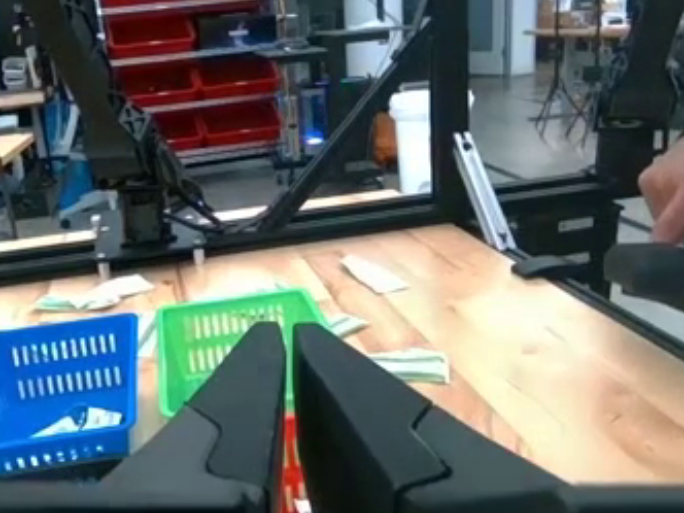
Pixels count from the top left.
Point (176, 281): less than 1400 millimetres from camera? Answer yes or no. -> yes
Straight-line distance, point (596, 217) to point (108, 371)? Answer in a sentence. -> I'd say 622 millimetres.
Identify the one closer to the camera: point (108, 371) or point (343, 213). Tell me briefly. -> Point (108, 371), I think.
